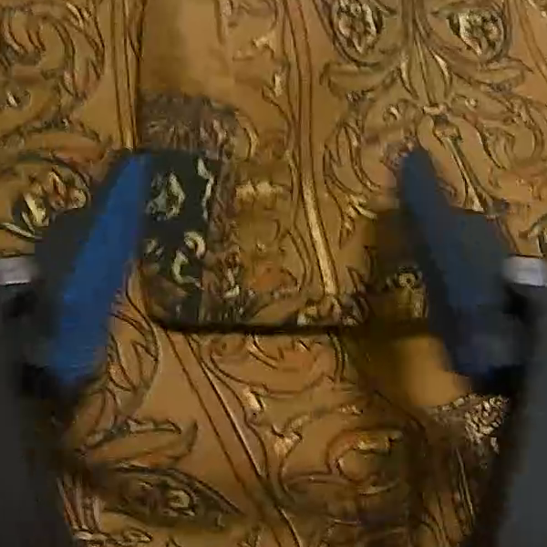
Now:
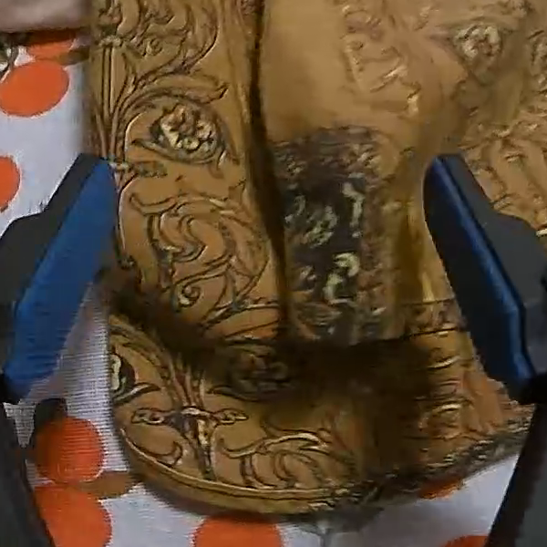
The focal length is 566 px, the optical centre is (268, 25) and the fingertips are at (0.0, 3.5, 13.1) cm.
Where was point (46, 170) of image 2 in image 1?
out of view
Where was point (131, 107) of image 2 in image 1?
out of view
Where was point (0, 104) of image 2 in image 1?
out of view
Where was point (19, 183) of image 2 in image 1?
out of view
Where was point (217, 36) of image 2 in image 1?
[103, 73]
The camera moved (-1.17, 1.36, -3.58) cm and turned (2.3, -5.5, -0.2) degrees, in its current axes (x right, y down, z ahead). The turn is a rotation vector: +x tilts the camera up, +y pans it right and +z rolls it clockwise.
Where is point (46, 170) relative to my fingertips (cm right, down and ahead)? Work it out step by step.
In image 1: out of view, so can't triangulate
Depth by eye ≈ 15.7 cm
Right of the camera ≈ -6.7 cm
Down from the camera ≈ 4.4 cm
Offset = (right, down, depth) - fingertips = (-6.7, 4.4, 15.7) - (0.0, 3.5, 13.1) = (-6.7, 0.9, 2.6) cm
Between the fingers? no
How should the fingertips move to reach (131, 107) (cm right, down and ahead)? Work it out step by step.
In image 1: out of view, so can't triangulate
Depth by eye ≈ 14.0 cm
Right of the camera = (x - centre x) · depth / focal length = (131 - 268) · 14.0 / 566 = -3.4 cm
Down from the camera = (y - centre y) · depth / focal length = (107 - 25) · 14.0 / 566 = 2.0 cm
Offset = (right, down, depth) - fingertips = (-3.4, 2.0, 14.0) - (0.0, 3.5, 13.1) = (-3.4, -1.5, 0.9) cm
Between the fingers? maybe
